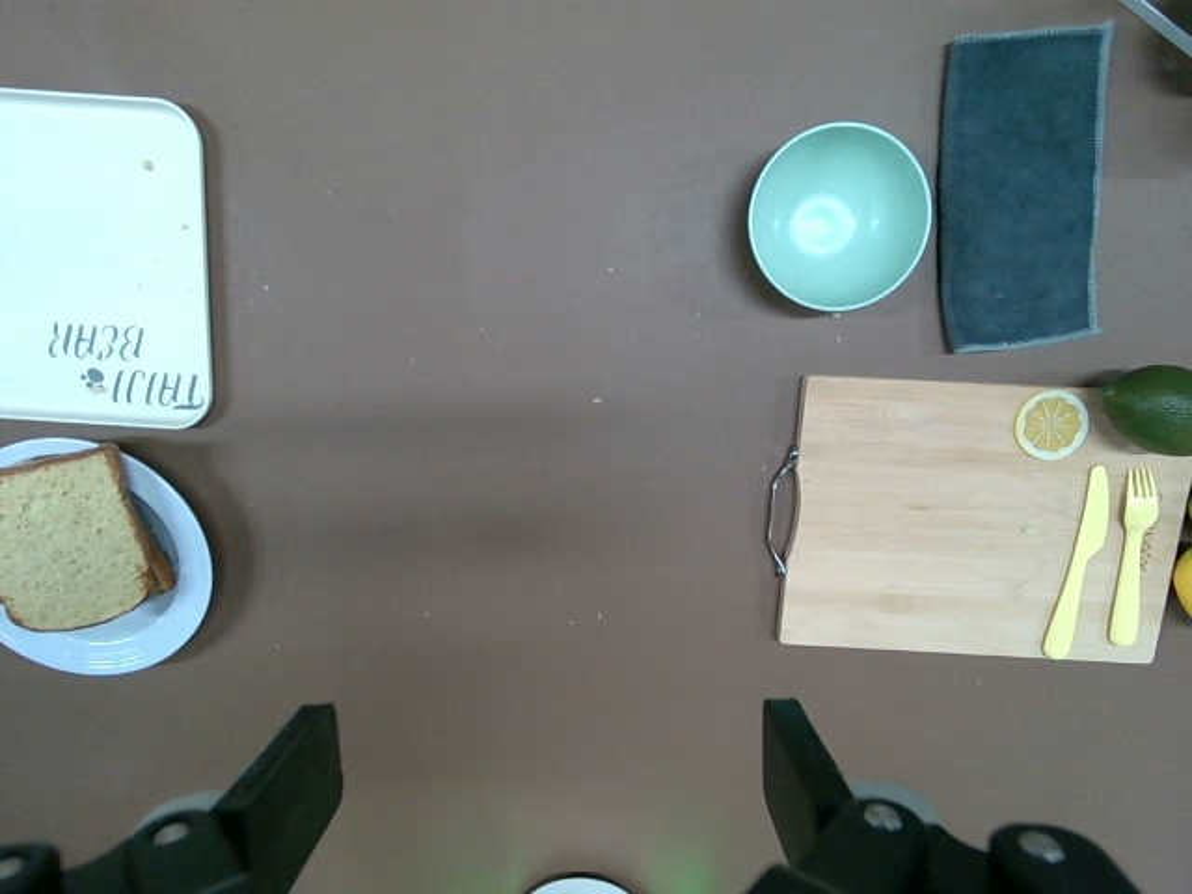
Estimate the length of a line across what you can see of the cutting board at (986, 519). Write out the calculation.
Real size ≈ 23.7 cm
Opposite edges: (979, 654), (994, 387)
Size in the image = √((994 - 979)² + (654 - 387)²) = 267 px
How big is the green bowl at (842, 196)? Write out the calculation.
Real size ≈ 13.0 cm
Opposite edges: (756, 258), (923, 175)
Size in the image = √((923 - 756)² + (258 - 175)²) = 186 px
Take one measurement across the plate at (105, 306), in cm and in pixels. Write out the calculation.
Real size ≈ 26.6 cm
Opposite edges: (106, 95), (106, 423)
Size in the image = 423 - 95 = 328 px
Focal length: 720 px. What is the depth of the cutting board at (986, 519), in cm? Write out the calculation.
Depth = focal length · real size / size in the image = 720 · 23.7 / 267 = 63.9 cm
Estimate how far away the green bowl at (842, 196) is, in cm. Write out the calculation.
Depth = focal length · real size / size in the image = 720 · 13.0 / 186 = 50.3 cm
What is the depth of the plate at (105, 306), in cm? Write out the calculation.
Depth = focal length · real size / size in the image = 720 · 26.6 / 328 = 58.4 cm
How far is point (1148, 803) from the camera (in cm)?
66.2
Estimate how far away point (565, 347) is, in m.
0.597
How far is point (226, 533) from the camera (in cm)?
64.0
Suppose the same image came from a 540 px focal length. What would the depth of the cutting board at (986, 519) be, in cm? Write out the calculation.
Depth = focal length · real size / size in the image = 540 · 23.7 / 267 = 47.9 cm
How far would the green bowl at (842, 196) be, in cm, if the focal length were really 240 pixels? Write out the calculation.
Depth = focal length · real size / size in the image = 240 · 13.0 / 186 = 16.8 cm
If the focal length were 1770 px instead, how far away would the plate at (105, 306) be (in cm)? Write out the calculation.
Depth = focal length · real size / size in the image = 1770 · 26.6 / 328 = 143.5 cm
